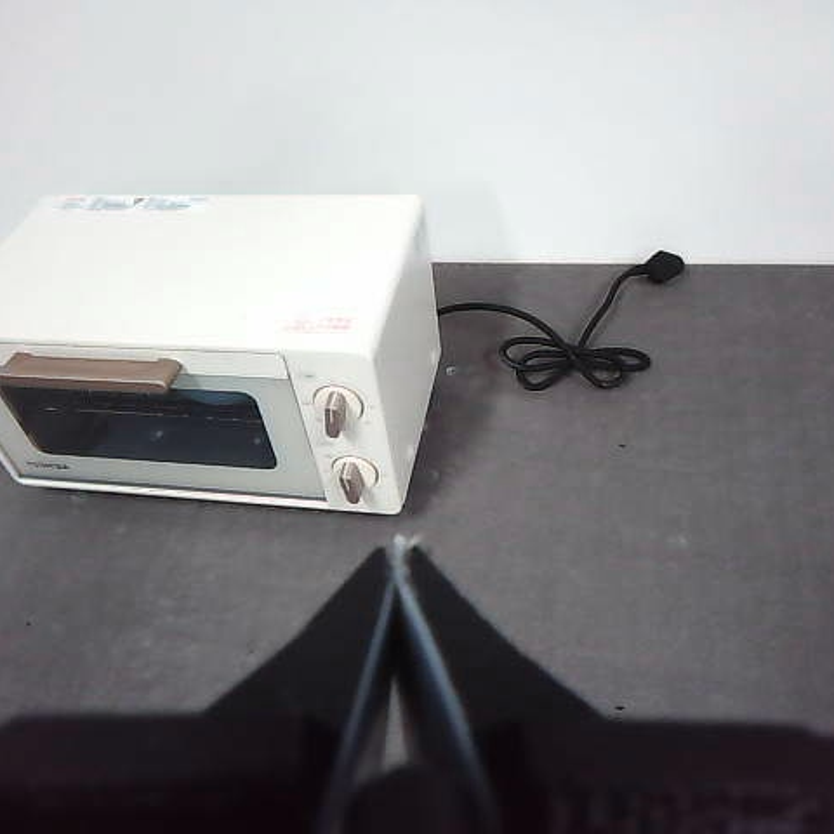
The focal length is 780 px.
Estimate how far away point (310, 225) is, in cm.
63.7
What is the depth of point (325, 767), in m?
0.068
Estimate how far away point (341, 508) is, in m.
0.651
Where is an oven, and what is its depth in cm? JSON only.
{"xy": [186, 348], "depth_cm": 54.3}
